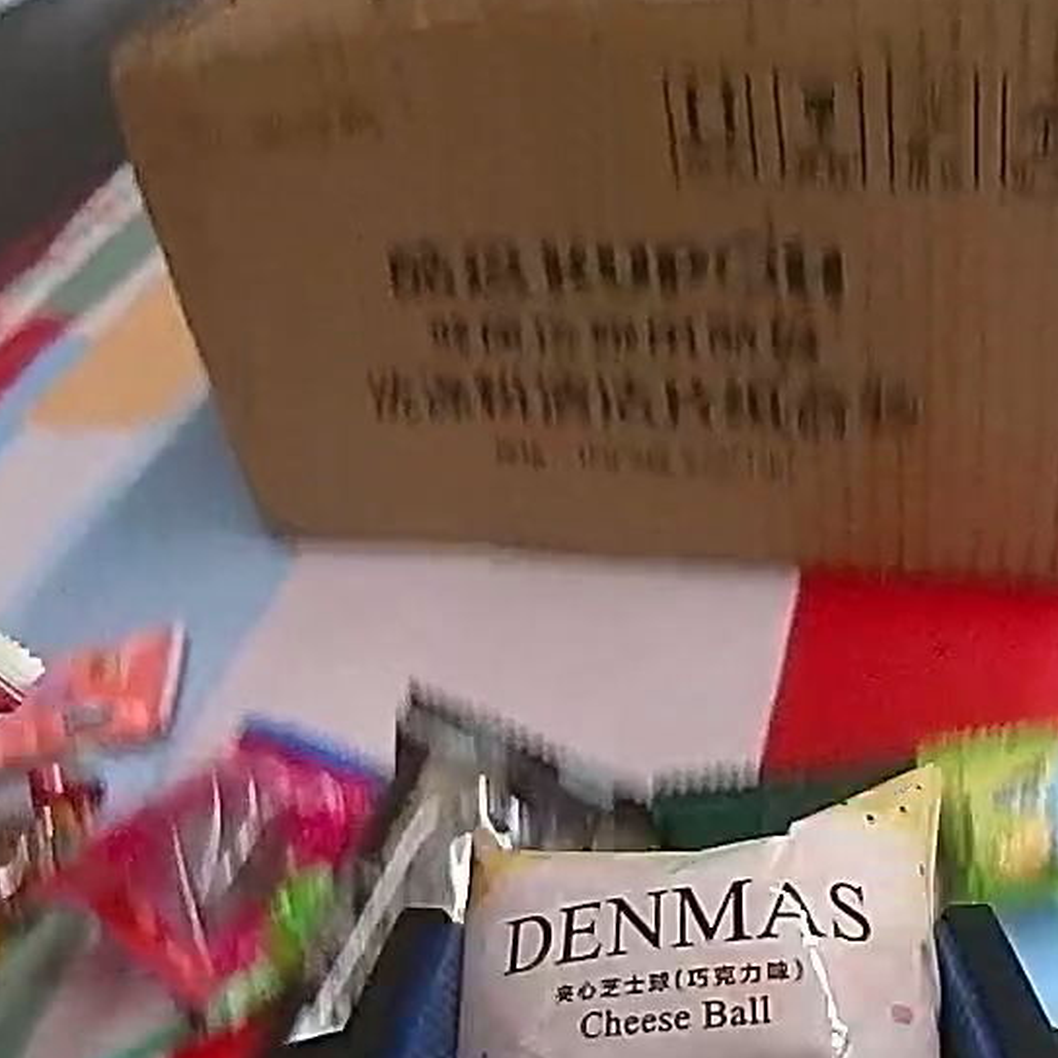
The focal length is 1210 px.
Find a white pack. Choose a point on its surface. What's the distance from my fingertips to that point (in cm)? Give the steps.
Where the fingertips would meet: pixel (704, 944), depth ≈ 12.9 cm
White pack: pixel (702, 1004), depth ≈ 10.0 cm
Ahead = object depth - fingertip depth = 10.0 - 12.9 = -2.9 cm
Right of the fingertips ≈ 0.0 cm
Down from the fingertips ≈ -0.3 cm
Distance = √(ahead² + right² + down²) = √((-2.9)² + 0.0² + (-0.3)²) = 2.9 cm
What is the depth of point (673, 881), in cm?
11.0
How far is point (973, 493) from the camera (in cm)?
26.8
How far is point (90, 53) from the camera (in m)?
0.862
